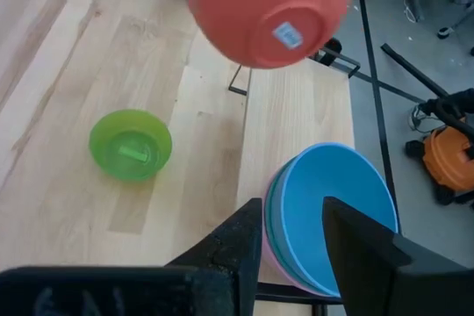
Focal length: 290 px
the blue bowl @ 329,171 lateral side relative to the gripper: right
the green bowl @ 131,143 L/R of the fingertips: left
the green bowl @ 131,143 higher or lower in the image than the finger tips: higher
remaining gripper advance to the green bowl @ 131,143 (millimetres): 361
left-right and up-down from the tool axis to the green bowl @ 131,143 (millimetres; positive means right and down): (-230, 84)
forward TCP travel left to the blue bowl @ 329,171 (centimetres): 21
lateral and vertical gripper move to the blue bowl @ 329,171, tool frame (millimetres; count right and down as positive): (68, 73)
